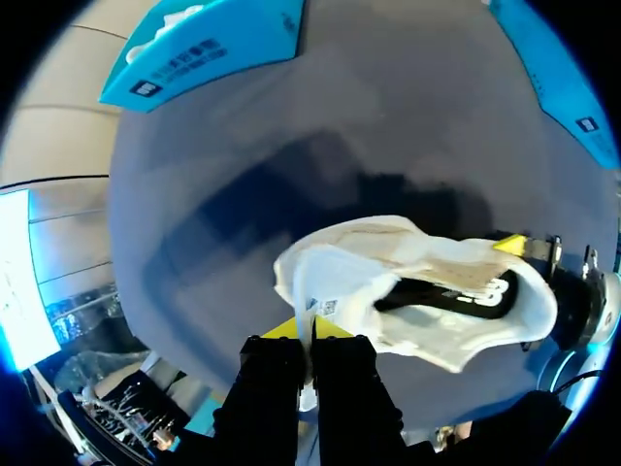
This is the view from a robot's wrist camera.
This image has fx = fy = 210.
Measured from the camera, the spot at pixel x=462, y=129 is 166 millimeters away.
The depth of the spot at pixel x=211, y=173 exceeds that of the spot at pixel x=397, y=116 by 72 millimeters.
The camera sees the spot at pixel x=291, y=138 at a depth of 222 millimeters.
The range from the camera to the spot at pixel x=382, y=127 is 194 millimeters.
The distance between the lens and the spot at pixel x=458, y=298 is 161 millimeters.
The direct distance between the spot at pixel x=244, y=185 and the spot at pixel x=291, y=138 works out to 85 millimeters.
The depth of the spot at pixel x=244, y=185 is 247 millimeters.
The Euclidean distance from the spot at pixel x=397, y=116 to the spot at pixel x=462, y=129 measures 84 millimeters.
